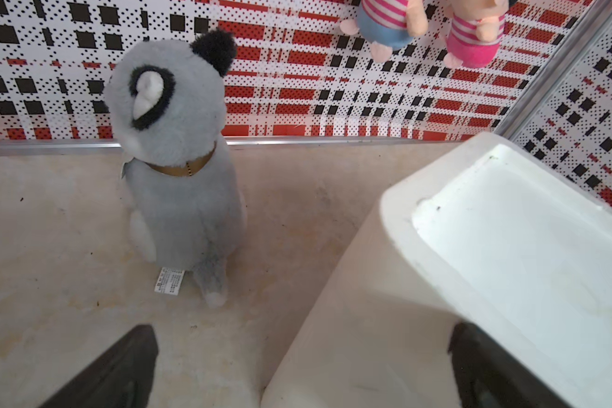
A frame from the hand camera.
* **fingertip plane to the grey plush toy seen at <164, 93> (inches):** 7
* **offset from gripper axis to the grey plush toy seen at <164, 93> (inches; use signs: + is right and up):** [-4, 1]
